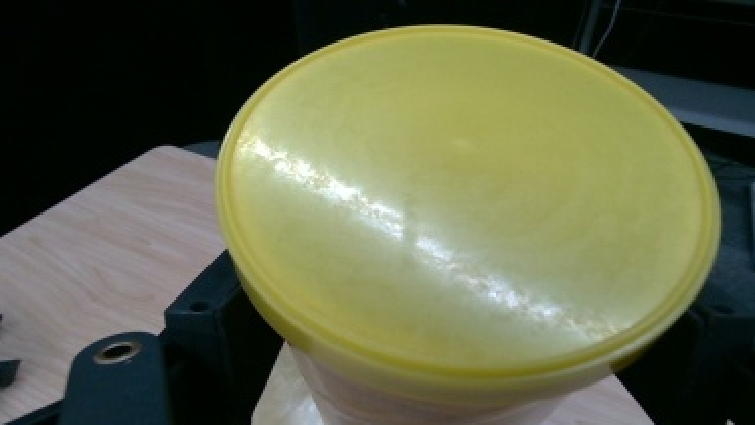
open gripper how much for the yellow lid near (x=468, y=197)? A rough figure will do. Something like 8 centimetres.
